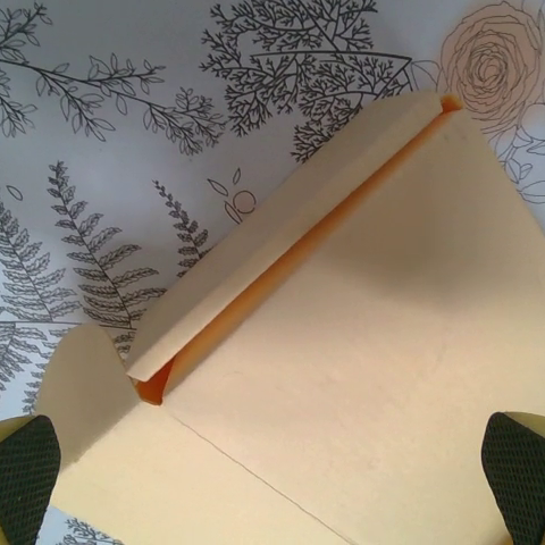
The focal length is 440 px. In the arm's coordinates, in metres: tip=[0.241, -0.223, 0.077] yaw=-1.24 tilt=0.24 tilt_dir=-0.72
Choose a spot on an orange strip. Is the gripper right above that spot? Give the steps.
Orange strip: pixel (186, 363)
Going straight down, the gripper lands at: (263, 411)
Gap right in the picture ~ -0.017 m
Gap up in the picture ~ 0.012 m
Picture right, in the arm's axes = (cos(yaw), sin(yaw)) = (cos(-1.24), sin(-1.24)) = (0.325, -0.946)
Picture up, in the arm's axes = (-sin(yaw), cos(yaw)) = (0.946, 0.325)
Move = gap right * picture right + gap up * picture up = -0.017 * (0.325, -0.946) + 0.012 * (0.946, 0.325) = (0.006, 0.020) m
Goal = tip + move = (0.241, -0.223) + (0.006, 0.020) = (0.247, -0.203) m
Distance to move = sqrt(0.006**2 + 0.020**2) = 0.021 m
Lined up (within 0.02 m)? 0.021 >= 0.02, so no
